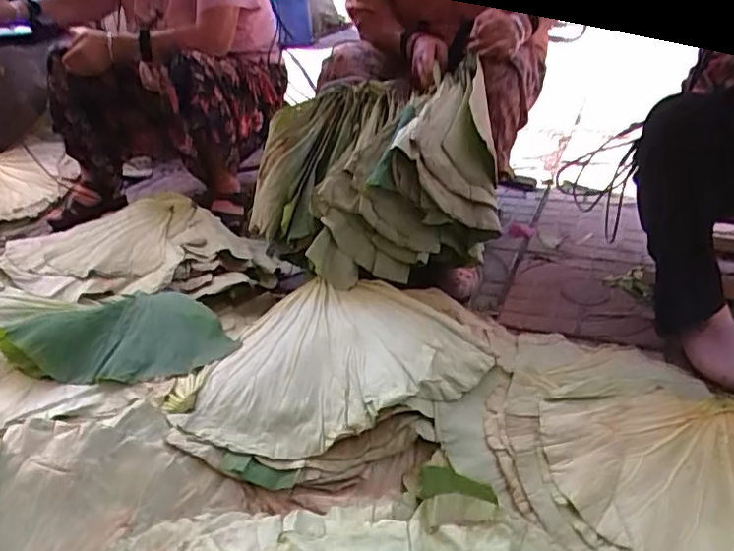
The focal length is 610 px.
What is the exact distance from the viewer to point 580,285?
4.344ft

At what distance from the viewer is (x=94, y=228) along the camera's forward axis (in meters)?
1.49

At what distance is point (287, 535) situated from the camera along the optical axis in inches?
27.19

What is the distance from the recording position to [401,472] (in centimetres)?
82.5

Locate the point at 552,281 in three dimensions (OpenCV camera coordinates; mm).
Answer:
(414, 14, 1369)

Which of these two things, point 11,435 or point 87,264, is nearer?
point 11,435

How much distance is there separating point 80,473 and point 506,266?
0.98 m

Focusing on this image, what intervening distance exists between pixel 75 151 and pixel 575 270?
1.44 m

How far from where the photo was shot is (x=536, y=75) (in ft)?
4.65

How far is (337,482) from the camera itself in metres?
0.81

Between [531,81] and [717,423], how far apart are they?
0.85 meters

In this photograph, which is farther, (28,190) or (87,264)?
(28,190)

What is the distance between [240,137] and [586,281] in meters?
0.99

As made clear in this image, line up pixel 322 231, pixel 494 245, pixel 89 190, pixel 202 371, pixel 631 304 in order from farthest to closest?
pixel 89 190, pixel 494 245, pixel 631 304, pixel 322 231, pixel 202 371

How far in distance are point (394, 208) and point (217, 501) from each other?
55.1 centimetres

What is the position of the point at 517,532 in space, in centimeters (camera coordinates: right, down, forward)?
(17.1, 29.4, 70.0)

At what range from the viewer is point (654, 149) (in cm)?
94.2

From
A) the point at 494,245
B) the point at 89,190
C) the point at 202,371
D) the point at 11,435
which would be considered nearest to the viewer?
the point at 11,435

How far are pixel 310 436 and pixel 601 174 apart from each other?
1235mm

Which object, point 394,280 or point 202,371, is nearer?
point 202,371

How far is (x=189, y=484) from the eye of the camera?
793 millimetres

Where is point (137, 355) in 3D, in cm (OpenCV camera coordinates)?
(-37.7, 13.1, 100.6)

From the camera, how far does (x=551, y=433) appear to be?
0.82m
